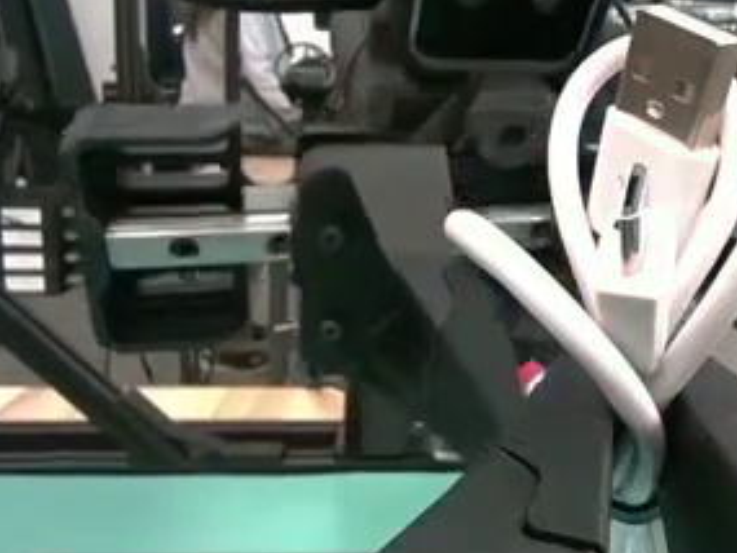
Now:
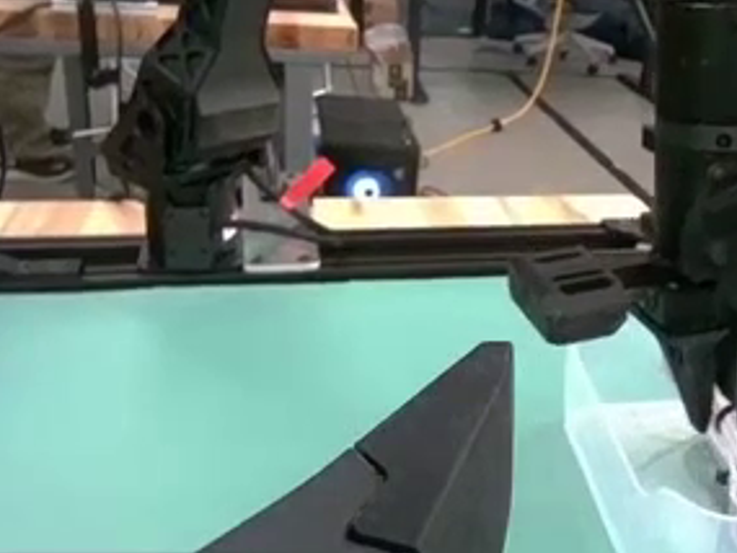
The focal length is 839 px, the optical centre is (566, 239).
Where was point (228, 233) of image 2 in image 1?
[419, 422]
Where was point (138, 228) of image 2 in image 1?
[335, 414]
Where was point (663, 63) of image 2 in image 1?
moved
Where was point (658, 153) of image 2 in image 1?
moved
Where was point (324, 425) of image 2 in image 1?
out of view
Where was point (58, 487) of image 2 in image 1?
out of view
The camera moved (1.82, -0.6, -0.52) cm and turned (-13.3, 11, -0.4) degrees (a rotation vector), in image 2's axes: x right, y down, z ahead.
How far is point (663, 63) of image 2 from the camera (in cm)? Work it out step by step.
In image 1: it moved, so can't triangulate
Estimated depth ~ 33.9 cm
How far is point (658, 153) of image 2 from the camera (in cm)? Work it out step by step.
In image 1: it moved, so can't triangulate
Estimated depth ~ 35.5 cm
